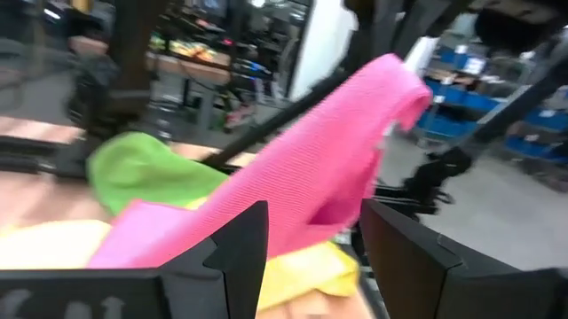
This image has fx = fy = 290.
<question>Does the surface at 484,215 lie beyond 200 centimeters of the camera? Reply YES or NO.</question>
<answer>YES</answer>
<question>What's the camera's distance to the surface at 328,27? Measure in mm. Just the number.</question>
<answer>2878</answer>
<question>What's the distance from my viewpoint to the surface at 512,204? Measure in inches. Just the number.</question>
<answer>110.7</answer>
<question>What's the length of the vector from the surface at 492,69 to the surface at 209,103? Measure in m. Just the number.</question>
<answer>3.138</answer>
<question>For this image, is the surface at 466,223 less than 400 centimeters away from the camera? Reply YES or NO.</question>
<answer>YES</answer>
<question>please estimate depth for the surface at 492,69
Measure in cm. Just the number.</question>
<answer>321.4</answer>
